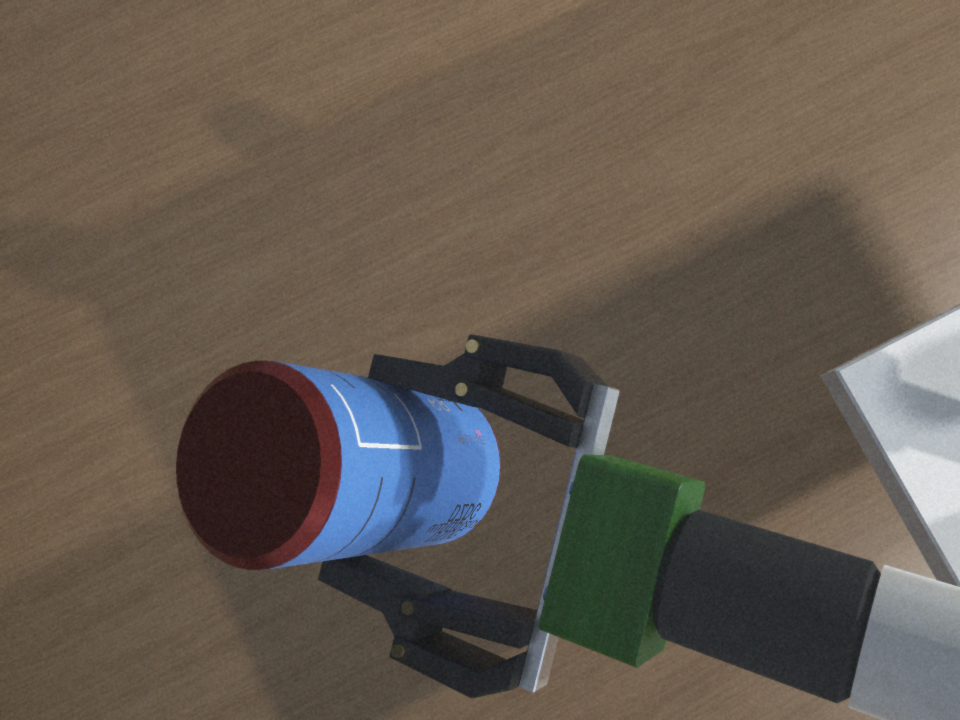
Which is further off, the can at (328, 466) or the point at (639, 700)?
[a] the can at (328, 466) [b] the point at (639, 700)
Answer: [b] the point at (639, 700)
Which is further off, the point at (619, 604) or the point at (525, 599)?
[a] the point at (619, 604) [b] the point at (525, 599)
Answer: [b] the point at (525, 599)
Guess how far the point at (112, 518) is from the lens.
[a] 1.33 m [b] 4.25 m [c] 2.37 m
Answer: [a] 1.33 m
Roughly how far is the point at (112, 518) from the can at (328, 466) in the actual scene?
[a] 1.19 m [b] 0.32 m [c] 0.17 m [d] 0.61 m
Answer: [a] 1.19 m
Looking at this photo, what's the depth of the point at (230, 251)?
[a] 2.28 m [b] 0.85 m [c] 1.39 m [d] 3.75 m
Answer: [c] 1.39 m
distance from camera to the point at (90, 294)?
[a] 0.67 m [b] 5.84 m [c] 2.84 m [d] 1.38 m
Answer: [d] 1.38 m
